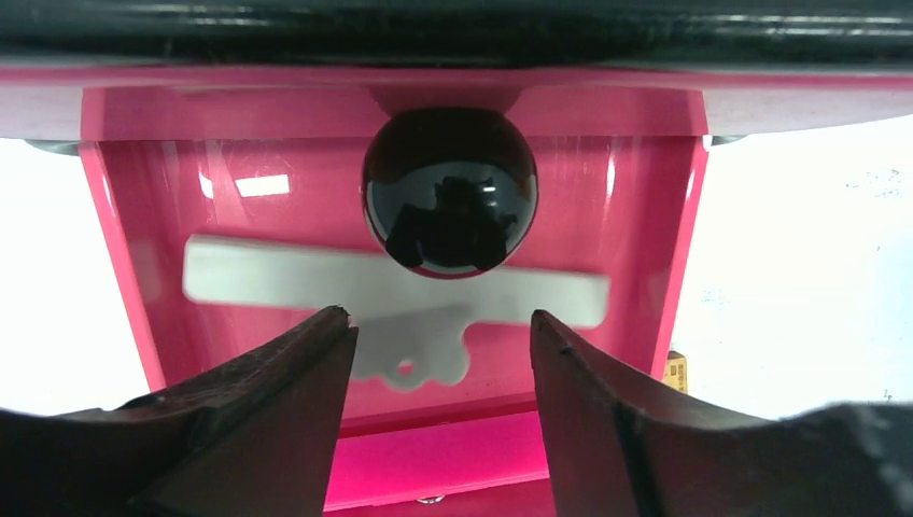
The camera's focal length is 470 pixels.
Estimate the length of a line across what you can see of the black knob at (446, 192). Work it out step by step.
Actual size ≈ 3.0 cm
Opposite edges: (363, 192), (536, 192)
Size in pixels = 536 − 363 = 173 px
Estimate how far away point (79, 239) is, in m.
0.21
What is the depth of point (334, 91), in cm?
6.5
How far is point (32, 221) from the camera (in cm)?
20.7
